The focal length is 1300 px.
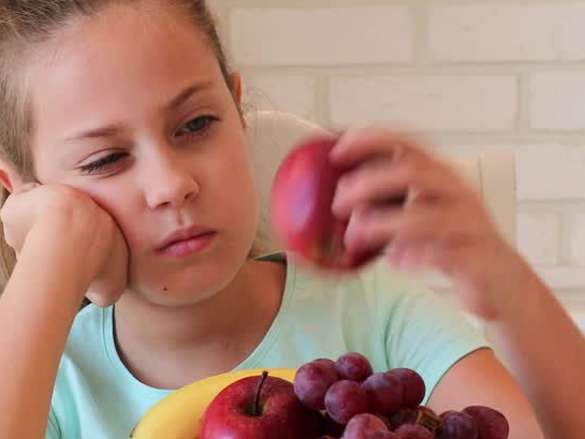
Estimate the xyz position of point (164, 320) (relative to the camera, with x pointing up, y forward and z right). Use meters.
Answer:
(-0.09, 1.17, -0.11)

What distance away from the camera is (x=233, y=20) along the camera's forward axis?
2080mm

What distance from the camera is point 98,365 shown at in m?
1.19

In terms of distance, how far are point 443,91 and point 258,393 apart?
1.40 m

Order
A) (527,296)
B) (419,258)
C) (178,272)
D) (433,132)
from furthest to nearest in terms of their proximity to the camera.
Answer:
(433,132)
(178,272)
(527,296)
(419,258)

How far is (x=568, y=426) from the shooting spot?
902mm

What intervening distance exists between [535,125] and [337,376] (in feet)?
4.60

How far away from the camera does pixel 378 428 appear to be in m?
0.64

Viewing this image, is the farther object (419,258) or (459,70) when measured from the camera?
(459,70)

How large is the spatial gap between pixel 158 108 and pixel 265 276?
288mm

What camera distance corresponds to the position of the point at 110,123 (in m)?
1.02

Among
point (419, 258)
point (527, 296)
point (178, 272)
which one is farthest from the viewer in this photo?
point (178, 272)

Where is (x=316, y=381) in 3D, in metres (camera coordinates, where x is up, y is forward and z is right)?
(-0.09, 0.69, 0.01)

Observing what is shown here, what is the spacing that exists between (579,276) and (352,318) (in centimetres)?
91

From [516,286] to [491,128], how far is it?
3.97 feet

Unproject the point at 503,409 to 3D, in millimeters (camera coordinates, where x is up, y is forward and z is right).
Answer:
(-154, 1055, 171)

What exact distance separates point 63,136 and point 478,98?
1105mm

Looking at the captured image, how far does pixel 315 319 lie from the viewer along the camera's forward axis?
1200 mm

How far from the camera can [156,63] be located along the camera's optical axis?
1.05 meters

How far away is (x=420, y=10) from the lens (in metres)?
2.06

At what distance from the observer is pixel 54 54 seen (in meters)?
1.10

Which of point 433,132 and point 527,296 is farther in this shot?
point 433,132

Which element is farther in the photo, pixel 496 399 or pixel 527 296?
pixel 496 399
